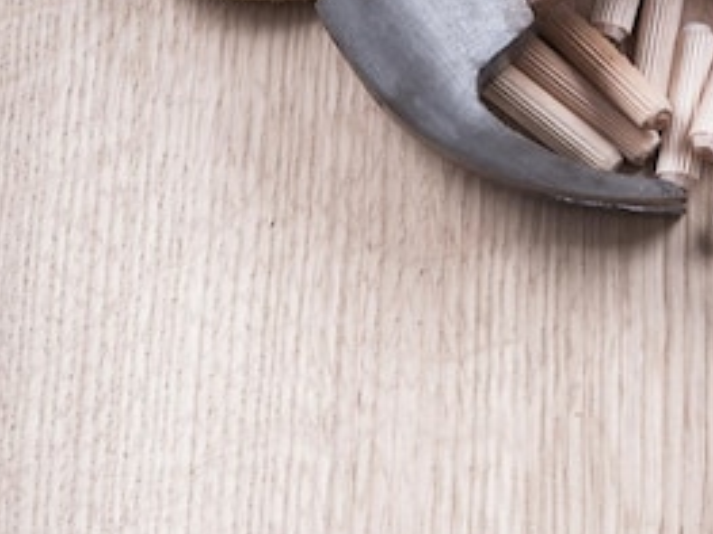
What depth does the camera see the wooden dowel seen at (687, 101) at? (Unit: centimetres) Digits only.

63.4

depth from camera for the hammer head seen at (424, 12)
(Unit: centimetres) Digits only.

60.3

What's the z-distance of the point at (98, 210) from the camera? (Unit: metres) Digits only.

0.641

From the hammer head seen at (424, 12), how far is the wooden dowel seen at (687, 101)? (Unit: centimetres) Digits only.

7.2

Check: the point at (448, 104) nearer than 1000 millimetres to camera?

Yes

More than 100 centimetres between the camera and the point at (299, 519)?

No

